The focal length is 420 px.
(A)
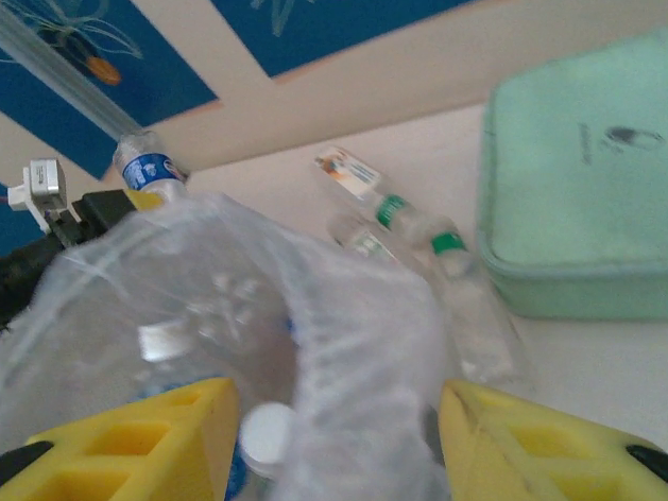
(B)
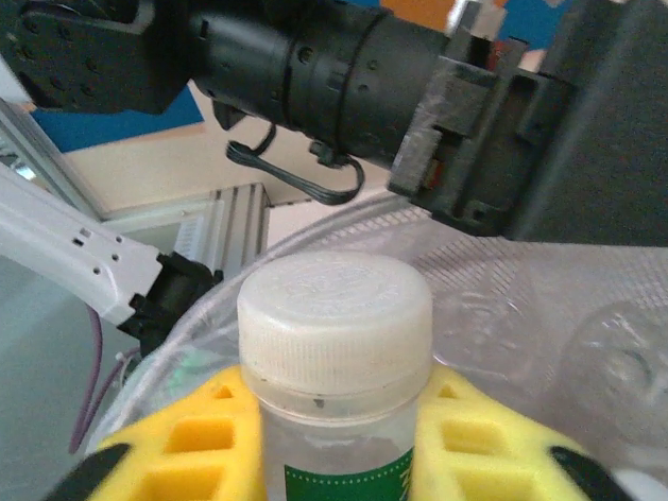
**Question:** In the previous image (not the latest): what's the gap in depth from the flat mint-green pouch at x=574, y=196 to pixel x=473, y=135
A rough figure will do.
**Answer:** Around 219 mm deeper.

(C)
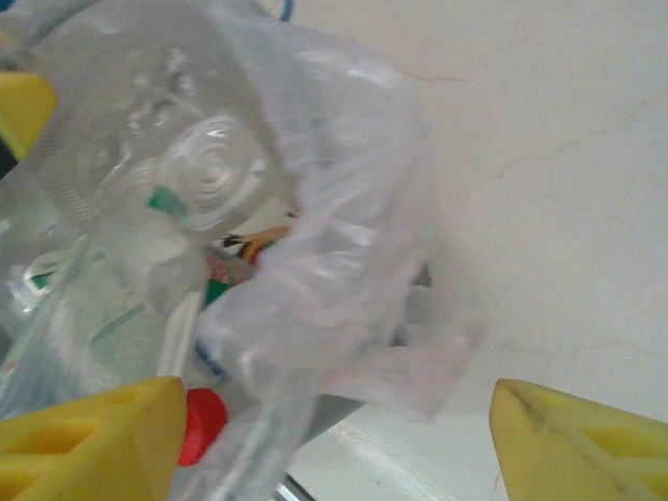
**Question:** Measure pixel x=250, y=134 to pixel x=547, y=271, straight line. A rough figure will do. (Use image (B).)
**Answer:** I'd say 506 mm.

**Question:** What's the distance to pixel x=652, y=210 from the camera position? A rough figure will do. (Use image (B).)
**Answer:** About 100 mm.

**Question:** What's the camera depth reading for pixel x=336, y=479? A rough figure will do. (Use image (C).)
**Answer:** Pixel x=336, y=479 sits about 383 mm away.

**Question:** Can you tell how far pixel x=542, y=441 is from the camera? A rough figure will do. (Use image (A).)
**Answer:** Depth: 72 mm.

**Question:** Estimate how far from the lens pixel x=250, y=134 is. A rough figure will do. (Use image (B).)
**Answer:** Approximately 612 mm.

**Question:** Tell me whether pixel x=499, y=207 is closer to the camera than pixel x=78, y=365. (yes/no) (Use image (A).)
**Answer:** No.

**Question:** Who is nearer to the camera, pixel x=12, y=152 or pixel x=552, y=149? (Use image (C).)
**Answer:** Pretty sure it's pixel x=12, y=152.

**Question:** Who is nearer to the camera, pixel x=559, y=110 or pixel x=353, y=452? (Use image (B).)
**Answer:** Pixel x=353, y=452 is closest.

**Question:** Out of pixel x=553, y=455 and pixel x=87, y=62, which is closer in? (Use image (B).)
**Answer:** Pixel x=553, y=455 is in front.

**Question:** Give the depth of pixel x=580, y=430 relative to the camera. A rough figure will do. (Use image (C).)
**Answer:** Close to 69 mm.

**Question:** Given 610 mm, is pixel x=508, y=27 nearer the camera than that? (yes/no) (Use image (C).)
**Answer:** Yes.

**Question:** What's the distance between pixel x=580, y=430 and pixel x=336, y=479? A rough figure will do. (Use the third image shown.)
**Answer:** Best guess: 364 mm.

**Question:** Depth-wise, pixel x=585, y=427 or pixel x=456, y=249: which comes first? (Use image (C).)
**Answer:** Pixel x=585, y=427 sits closer.

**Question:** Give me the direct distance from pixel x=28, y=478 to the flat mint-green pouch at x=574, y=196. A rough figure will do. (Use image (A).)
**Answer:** About 381 mm apart.

